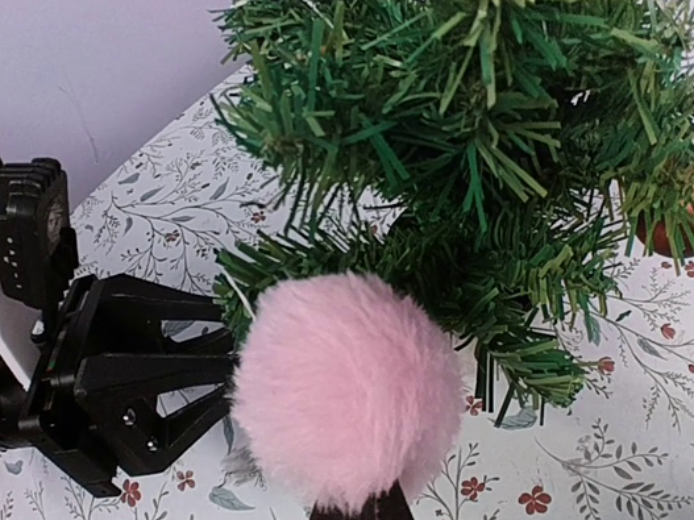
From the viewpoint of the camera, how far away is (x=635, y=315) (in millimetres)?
253

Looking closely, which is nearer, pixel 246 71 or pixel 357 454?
pixel 357 454

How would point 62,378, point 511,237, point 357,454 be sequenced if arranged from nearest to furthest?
point 357,454, point 511,237, point 62,378

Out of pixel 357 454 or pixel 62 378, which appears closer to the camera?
pixel 357 454

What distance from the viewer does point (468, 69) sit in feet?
0.298

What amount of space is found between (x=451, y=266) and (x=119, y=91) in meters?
0.588

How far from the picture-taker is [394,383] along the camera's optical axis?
76 mm

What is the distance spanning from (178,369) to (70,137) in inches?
19.67

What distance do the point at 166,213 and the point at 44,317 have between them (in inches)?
11.22

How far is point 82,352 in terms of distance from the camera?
162 mm

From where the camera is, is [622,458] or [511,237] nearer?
[511,237]

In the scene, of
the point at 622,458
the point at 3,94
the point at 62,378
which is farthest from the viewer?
the point at 3,94

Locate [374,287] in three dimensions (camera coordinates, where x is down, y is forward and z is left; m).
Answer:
(0.006, 0.089, -0.006)

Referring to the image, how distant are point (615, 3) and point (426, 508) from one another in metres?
0.240

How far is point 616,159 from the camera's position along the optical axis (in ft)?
0.336

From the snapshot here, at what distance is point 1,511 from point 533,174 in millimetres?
432

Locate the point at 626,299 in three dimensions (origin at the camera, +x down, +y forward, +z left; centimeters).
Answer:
(2.7, 26.1, -18.7)

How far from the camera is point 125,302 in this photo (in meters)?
0.195

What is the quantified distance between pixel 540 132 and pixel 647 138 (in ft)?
0.097

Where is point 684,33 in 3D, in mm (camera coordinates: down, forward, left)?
(-57, 82, -86)

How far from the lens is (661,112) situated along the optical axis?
91 mm

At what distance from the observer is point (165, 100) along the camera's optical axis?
606 millimetres

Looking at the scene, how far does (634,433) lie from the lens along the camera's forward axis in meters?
0.209
